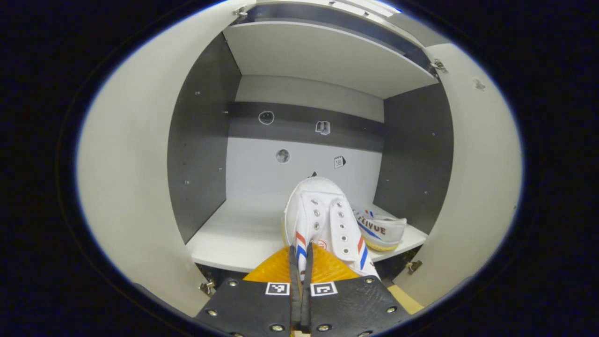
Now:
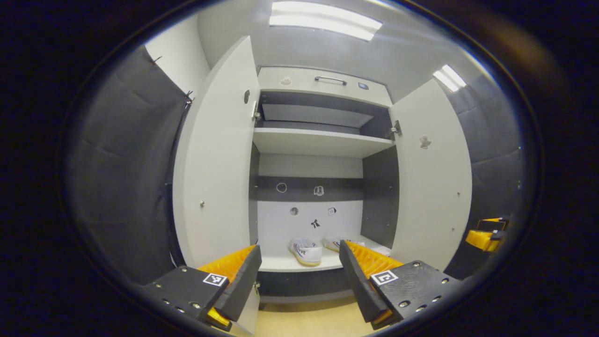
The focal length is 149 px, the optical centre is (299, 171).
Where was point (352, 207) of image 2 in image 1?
[367, 160]
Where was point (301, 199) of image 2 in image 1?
[295, 137]
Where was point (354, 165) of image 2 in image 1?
[372, 105]
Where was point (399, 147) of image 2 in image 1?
[447, 85]
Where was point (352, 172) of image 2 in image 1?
[370, 112]
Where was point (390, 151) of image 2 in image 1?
[430, 90]
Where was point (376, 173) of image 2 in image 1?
[407, 116]
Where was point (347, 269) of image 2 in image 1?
on the gripper
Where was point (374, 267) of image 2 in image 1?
on the gripper
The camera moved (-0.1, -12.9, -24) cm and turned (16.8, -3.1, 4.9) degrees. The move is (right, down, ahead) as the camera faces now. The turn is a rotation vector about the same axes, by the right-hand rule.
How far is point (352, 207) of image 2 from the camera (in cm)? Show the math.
Match in image 1: (367, 160)
Lens distortion: too large to triangulate
Depth: about 71.1 cm
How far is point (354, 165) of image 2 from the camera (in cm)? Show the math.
Match in image 1: (372, 105)
Lens distortion: too large to triangulate
Depth: about 75.0 cm
